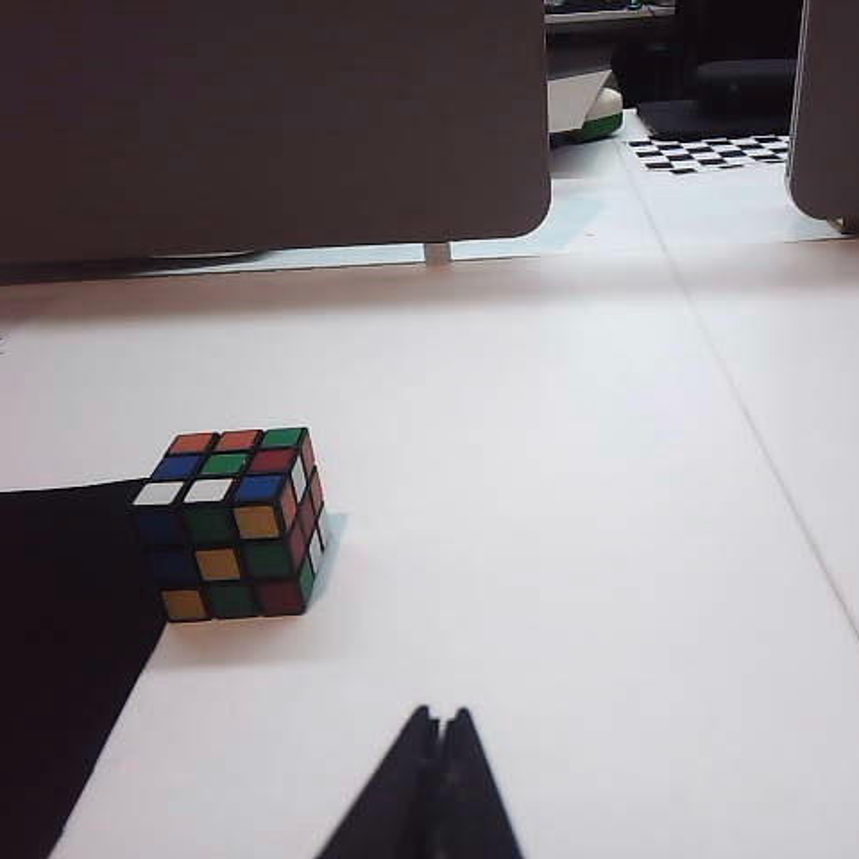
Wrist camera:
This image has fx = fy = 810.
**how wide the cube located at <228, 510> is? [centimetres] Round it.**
My estimate is 8 centimetres.

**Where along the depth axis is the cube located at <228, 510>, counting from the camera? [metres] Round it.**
It's roughly 0.31 metres from the lens.

